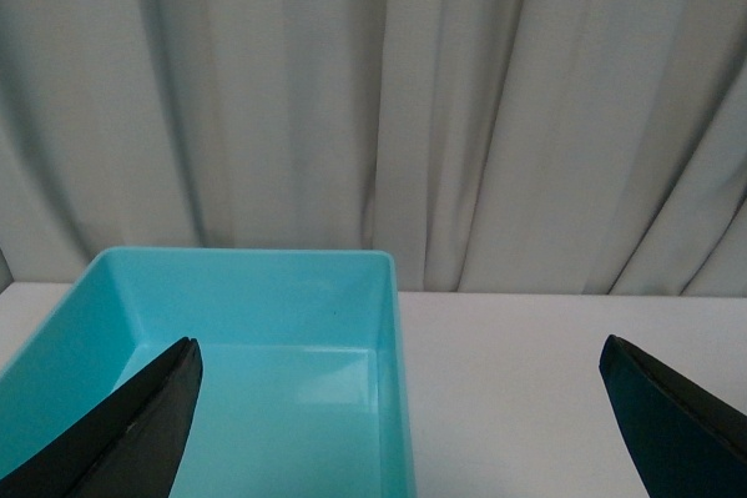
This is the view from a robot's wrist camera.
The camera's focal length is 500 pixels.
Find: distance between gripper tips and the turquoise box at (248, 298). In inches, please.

13.7

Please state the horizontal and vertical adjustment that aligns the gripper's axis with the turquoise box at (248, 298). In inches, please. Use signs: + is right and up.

[-3.8, -7.7]

